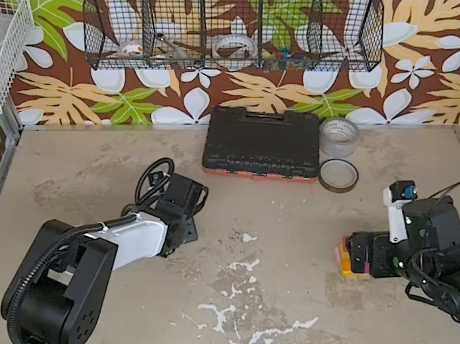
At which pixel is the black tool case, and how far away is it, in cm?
(285, 146), 113.7 cm
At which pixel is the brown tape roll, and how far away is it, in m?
(335, 175), 1.123 m
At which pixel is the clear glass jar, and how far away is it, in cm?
(337, 137), 120.7 cm
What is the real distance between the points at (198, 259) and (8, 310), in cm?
50.0
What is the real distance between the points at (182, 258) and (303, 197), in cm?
30.7
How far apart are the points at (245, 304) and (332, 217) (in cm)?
28.8
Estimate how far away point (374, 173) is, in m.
1.14
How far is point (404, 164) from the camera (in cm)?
116.0
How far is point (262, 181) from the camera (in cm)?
111.7
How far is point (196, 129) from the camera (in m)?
1.27
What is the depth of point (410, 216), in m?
0.63
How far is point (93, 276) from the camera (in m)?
0.53
